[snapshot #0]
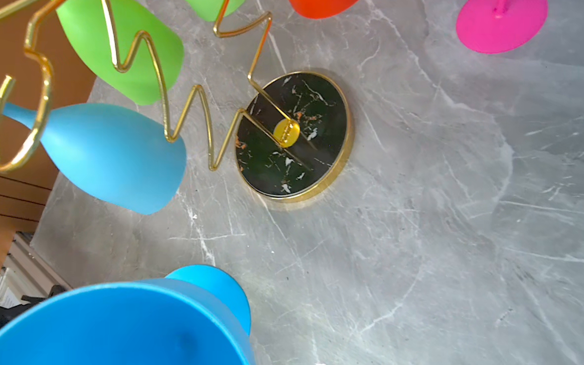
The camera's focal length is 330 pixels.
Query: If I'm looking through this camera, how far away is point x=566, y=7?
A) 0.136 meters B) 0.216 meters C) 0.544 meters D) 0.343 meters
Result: D
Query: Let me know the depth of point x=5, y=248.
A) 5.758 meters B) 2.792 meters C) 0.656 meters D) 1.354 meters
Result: C
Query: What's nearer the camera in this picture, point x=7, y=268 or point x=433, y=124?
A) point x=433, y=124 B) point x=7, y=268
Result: A
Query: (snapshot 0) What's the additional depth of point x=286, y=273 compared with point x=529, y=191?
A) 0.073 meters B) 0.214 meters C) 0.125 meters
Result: A
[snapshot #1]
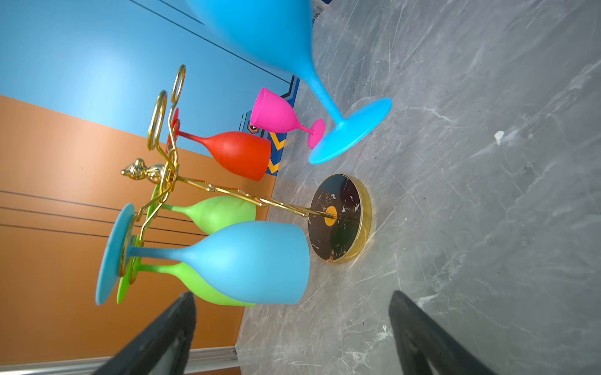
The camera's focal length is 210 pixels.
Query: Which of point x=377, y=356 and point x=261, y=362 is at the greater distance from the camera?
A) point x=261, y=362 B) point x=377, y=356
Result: A
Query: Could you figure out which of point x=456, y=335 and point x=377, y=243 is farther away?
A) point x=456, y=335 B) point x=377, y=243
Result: B
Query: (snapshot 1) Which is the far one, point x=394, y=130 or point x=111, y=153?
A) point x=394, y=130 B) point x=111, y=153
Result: B
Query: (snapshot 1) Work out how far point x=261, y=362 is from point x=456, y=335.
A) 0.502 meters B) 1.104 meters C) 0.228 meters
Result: A
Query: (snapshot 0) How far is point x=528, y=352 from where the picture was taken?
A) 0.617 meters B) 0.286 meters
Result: B
